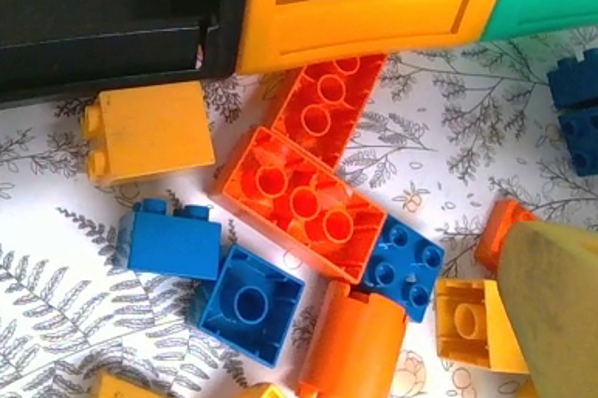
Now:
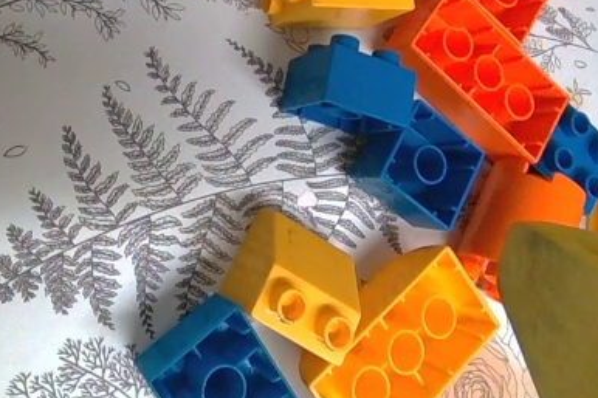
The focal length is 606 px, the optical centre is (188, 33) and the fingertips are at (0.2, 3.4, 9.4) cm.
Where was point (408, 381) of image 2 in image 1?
out of view
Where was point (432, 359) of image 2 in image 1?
out of view
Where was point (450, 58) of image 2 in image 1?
[264, 196]
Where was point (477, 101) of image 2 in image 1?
[293, 233]
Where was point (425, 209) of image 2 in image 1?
[247, 351]
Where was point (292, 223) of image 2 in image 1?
[120, 384]
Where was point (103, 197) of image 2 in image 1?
out of view
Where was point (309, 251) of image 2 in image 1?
out of view
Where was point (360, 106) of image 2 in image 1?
[164, 267]
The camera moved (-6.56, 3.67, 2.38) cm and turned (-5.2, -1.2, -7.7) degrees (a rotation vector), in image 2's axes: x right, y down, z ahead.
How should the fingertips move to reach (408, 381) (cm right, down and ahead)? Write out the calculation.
Match in image 1: out of view, so can't triangulate
Depth ≈ 18.6 cm
Right of the camera ≈ 6.9 cm
Down from the camera ≈ 10.8 cm
Offset = (right, down, depth) - fingertips = (6.9, 10.8, 18.6) - (0.2, 3.4, 9.4) = (6.7, 7.4, 9.2) cm
Is that point where the fingertips would close? no
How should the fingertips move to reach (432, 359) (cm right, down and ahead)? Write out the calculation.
Match in image 1: out of view, so can't triangulate
Depth ≈ 18.9 cm
Right of the camera ≈ 7.7 cm
Down from the camera ≈ 10.3 cm
Offset = (right, down, depth) - fingertips = (7.7, 10.3, 18.9) - (0.2, 3.4, 9.4) = (7.5, 6.9, 9.5) cm
Is that point where the fingertips would close? no
